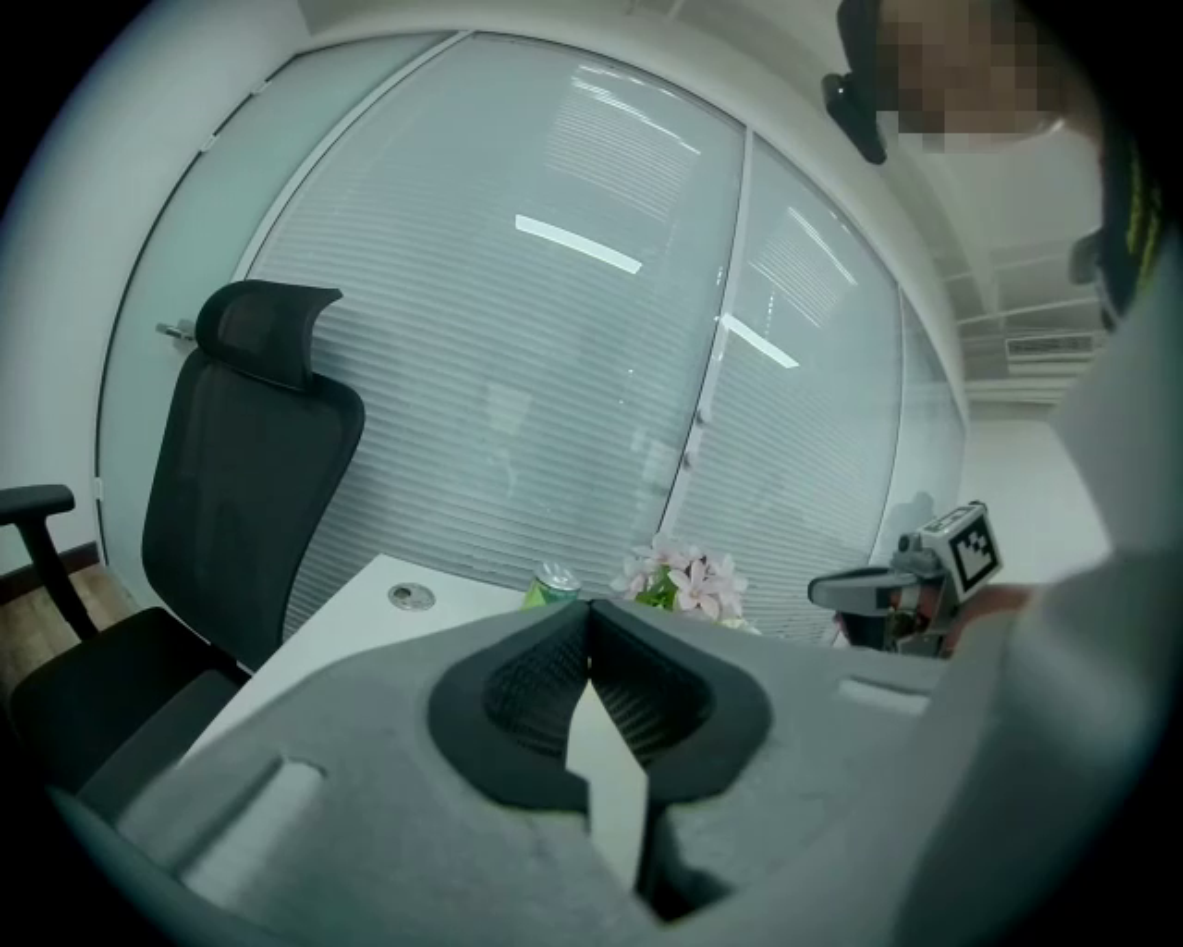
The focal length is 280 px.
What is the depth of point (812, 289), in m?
0.65
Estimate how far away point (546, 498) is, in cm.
52.5
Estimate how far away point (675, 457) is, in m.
0.58
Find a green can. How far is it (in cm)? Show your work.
Pixel: (551, 583)
Endpoints: (529, 587), (576, 578)
Apparent size = √((576 - 529)² + (587 - 578)²) = 48 px
True size ≈ 5.9 cm
Distance = focal length · true size / apparent size = 280 · 5.9 / 48 = 34.4 cm
